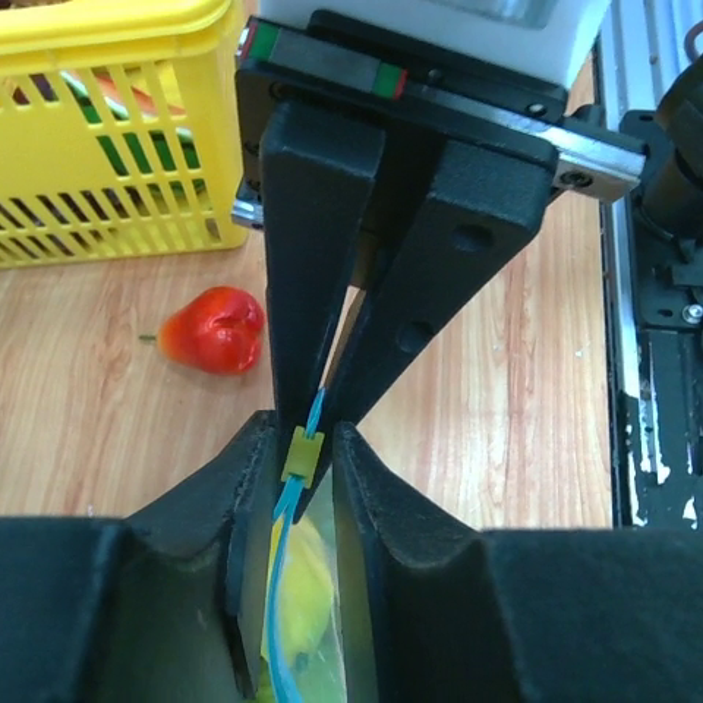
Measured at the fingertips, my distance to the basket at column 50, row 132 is 25.3 cm.
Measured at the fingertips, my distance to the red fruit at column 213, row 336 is 24.3 cm.
